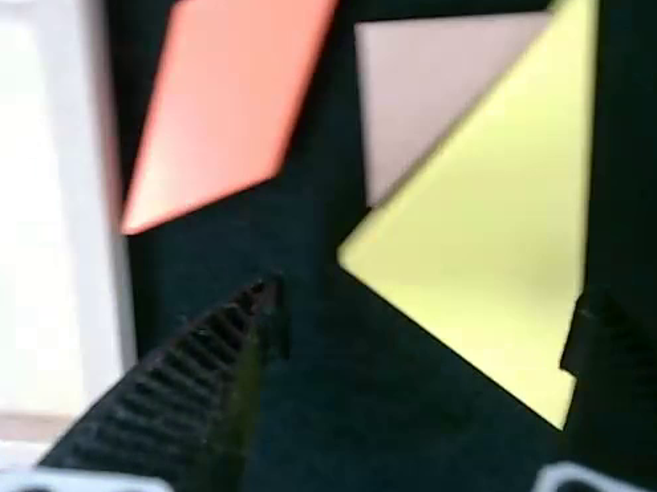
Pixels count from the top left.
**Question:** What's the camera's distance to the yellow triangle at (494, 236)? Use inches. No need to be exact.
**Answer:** 5

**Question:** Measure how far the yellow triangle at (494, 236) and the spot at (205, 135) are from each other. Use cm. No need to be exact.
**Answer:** 6

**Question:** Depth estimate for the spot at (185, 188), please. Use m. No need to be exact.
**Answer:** 0.12

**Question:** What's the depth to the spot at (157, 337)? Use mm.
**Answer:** 145

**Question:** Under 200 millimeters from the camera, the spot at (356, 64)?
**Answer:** Yes.

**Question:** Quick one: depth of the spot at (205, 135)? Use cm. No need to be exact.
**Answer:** 12

